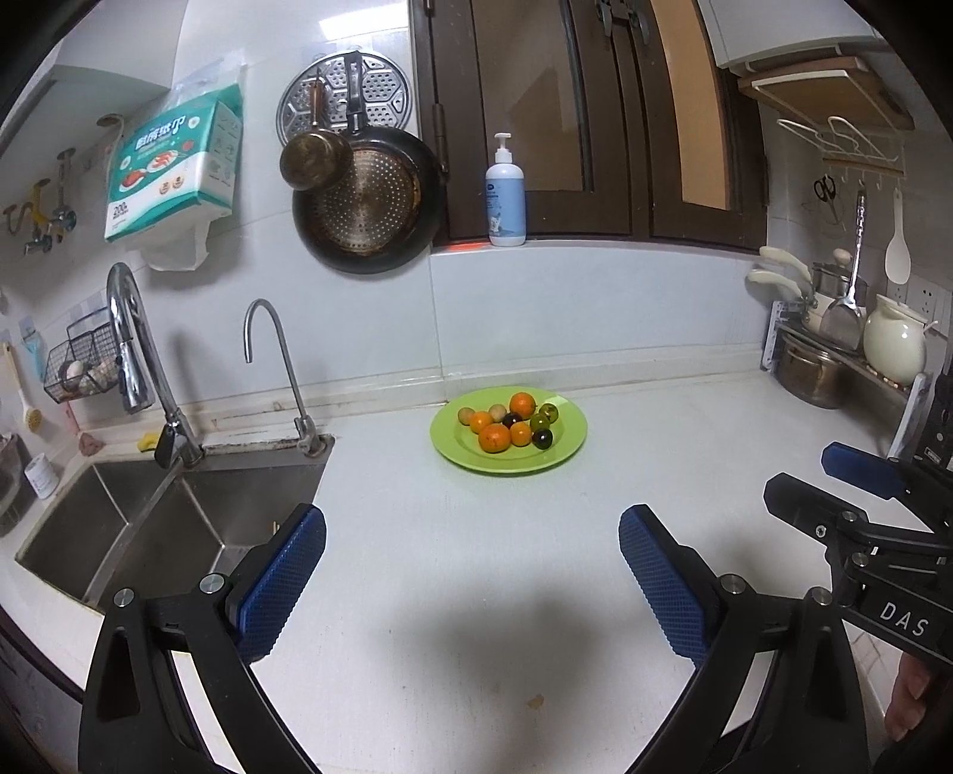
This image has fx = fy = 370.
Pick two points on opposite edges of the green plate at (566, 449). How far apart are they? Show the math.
True size ≈ 21.8 cm
Opposite edges: (429, 430), (587, 430)
Size in the image = 587 - 429 = 158 px
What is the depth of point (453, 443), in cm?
48.8
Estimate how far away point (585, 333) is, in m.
0.59
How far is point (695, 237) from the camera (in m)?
0.58
